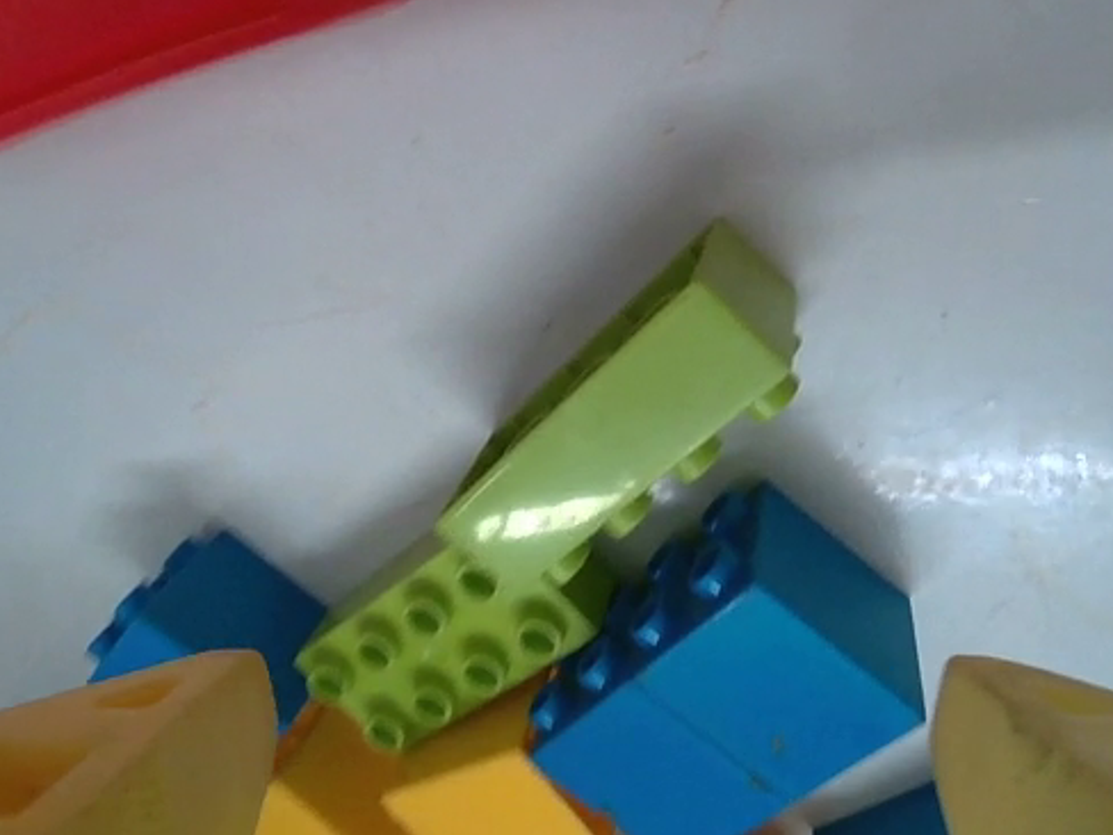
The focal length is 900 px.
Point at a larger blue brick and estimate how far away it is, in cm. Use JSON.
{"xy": [772, 639], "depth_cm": 14.4}
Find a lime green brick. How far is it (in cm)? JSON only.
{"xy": [696, 354], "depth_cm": 12.6}
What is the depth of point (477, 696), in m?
0.181
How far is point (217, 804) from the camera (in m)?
0.081
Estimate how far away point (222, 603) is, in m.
0.191
